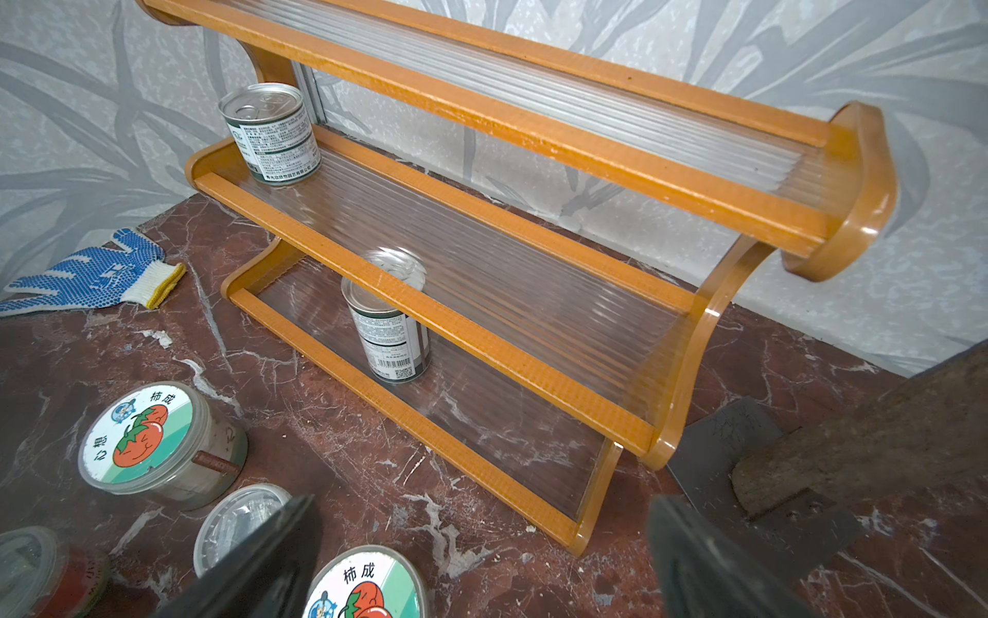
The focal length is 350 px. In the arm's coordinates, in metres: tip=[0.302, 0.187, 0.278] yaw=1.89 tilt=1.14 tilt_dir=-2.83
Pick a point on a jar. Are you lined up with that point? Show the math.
Jar: at (162, 449)
Spot straight below the gripper: (475, 579)
Error right in the image ≈ -0.252 m
Error up in the image ≈ 0.069 m
Image right, in the arm's axes = (cos(yaw), sin(yaw)) = (cos(1.89), sin(1.89)) = (-0.314, 0.949)
Image up, in the arm's axes = (-sin(yaw), cos(yaw)) = (-0.949, -0.314)
Move = error right · image right + error up · image up = -0.252 · (-0.314, 0.949) + 0.069 · (-0.949, -0.314) = (0.014, -0.261) m
New position = tip + move = (0.302, 0.187) + (0.014, -0.261) = (0.316, -0.074) m
Length of the move = √(0.014² + (-0.261)²) = 0.261 m
Lined up (within 0.02 m)? 0.261 ≥ 0.02, so no
